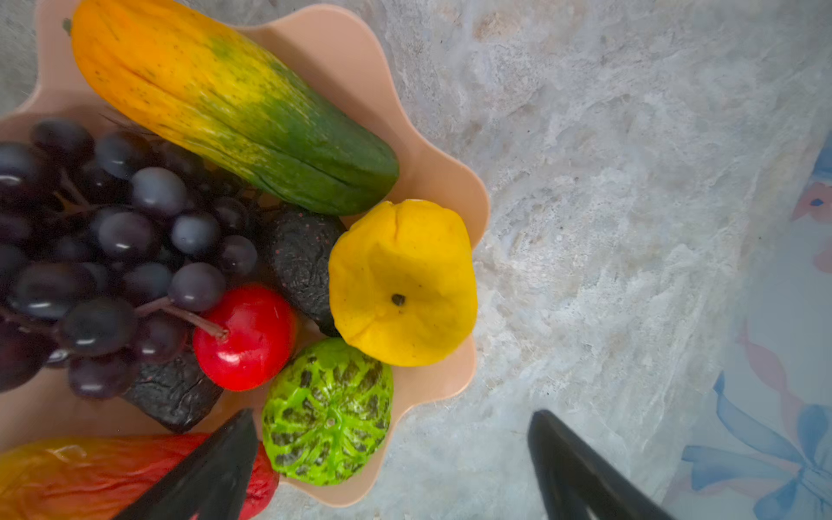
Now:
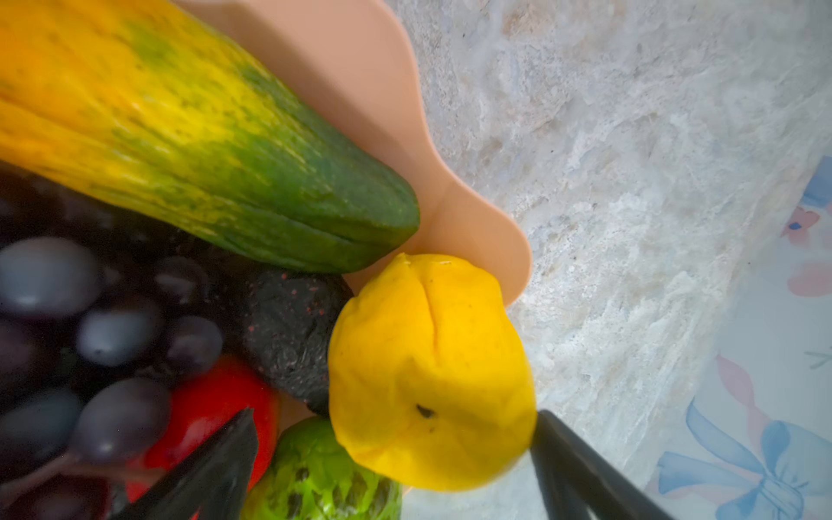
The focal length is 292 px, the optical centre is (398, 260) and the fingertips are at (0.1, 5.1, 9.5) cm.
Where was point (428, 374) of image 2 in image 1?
[387, 251]
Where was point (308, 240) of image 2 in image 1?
[314, 180]
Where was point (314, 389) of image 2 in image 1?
[324, 308]
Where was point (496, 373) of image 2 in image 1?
[435, 254]
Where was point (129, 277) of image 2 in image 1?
[199, 206]
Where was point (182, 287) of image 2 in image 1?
[232, 216]
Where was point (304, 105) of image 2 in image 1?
[311, 88]
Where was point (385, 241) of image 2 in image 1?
[370, 185]
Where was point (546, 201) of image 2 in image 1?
[527, 175]
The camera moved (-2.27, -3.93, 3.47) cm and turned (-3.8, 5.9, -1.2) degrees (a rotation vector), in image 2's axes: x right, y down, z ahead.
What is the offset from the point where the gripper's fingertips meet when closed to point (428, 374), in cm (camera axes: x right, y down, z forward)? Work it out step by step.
Same point in image 1: (387, 251)
Lens distortion: small
Without the rotation = (387, 251) rotated by (3.8, -5.9, 1.2) degrees = (357, 231)
Shift in y = 231 - 374 = -143 px
Pixels from centre = 231 - 260 = -29 px
Depth = (focal length × move down - pixels from centre × move ahead) / shift = (292 × (-3.93) - (-29) × 3.47) / (-143) = (-1147.56 - (-100.63)) / (-143) = -1046.93 / (-143) = 7.3 cm
Right of the camera ≈ 0.8 cm
Down from the camera ≈ 2.7 cm
Offset = (right, down, depth) - fingertips = (0.8, 2.7, 7.3) - (0.1, 5.1, 9.5) = (0.7, -2.4, -2.2) cm
Would closing now pinch that exact spot? no
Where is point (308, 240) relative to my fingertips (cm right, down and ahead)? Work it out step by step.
Same point in image 1: (314, 180)
Lens distortion: small
Without the rotation = (314, 180) rotated by (3.8, -5.9, 1.2) degrees = (280, 153)
Shift in y = 153 - 240 = -87 px
Pixels from centre = 153 - 260 = -107 px
Depth = (focal length × move down - pixels from centre × move ahead) / shift = (292 × (-3.93) - (-107) × 3.47) / (-87) = (-1147.56 - (-371.29)) / (-87) = -776.27 / (-87) = 8.9 cm
Right of the camera = (x - centre x) × depth / focal length = (308 - 398) × 8.9 / 292 = -2.7 cm
Down from the camera = (y - centre y) × depth / focal length = (240 - 260) × 8.9 / 292 = -0.6 cm
Offset = (right, down, depth) - fingertips = (-2.7, -0.6, 8.9) - (0.1, 5.1, 9.5) = (-2.8, -5.7, -0.6) cm
Would closing now pinch that exact spot? no
